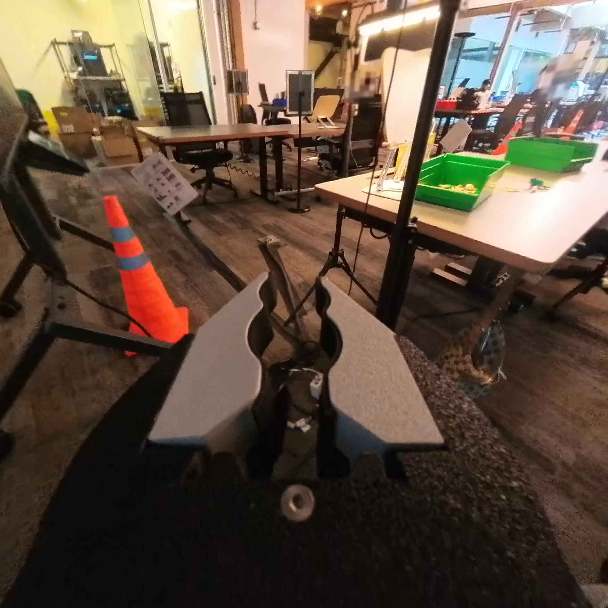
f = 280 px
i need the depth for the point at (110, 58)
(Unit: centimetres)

I'd estimate 478 cm.

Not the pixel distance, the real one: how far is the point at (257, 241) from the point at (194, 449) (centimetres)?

I get 243 cm.

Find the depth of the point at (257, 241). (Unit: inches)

Roughly 94 in from the viewpoint.

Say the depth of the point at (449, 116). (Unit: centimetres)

The camera is 484 cm from the point at (449, 116).

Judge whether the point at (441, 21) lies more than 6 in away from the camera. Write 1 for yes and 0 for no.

1

